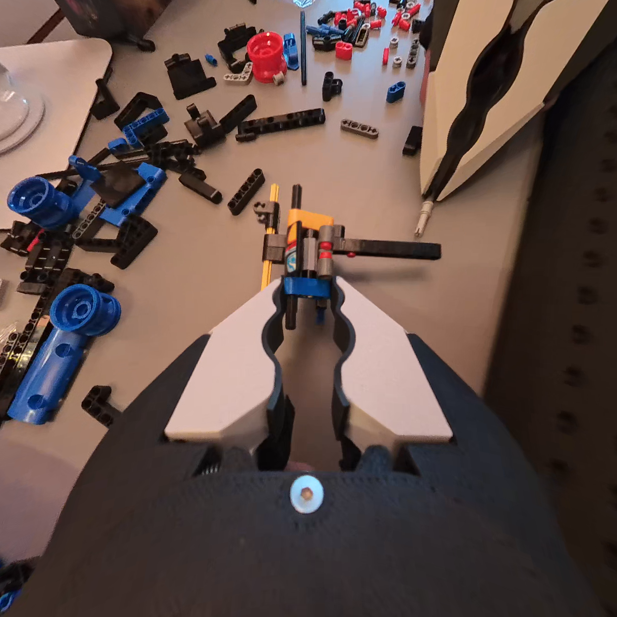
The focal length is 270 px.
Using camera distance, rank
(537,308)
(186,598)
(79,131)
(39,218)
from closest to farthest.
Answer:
(186,598) < (537,308) < (39,218) < (79,131)

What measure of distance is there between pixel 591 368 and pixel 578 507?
0.061 m

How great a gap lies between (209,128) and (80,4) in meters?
0.206

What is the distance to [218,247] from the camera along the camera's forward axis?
0.193 meters

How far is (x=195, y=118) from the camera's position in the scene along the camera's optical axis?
0.229 meters

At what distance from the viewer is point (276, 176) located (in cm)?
20.6

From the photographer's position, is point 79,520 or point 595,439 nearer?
point 79,520

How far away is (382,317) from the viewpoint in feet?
0.333

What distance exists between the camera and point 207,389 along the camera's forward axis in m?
0.074

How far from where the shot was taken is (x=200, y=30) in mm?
269

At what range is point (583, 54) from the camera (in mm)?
129

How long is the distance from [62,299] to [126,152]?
0.138m

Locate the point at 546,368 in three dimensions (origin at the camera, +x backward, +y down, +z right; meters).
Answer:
(-0.130, 0.029, 0.116)

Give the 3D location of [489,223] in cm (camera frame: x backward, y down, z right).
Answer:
(-17.6, -5.6, 11.9)

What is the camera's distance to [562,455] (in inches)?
4.64

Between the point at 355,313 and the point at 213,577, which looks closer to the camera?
the point at 213,577

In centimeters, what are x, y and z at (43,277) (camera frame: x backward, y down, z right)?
(-19.4, -2.3, -19.1)

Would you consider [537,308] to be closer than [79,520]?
No

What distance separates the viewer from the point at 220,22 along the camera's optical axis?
27.0 centimetres

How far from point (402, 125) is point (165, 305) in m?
0.223

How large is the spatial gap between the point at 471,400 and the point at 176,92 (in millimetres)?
319

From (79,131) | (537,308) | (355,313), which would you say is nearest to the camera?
(355,313)
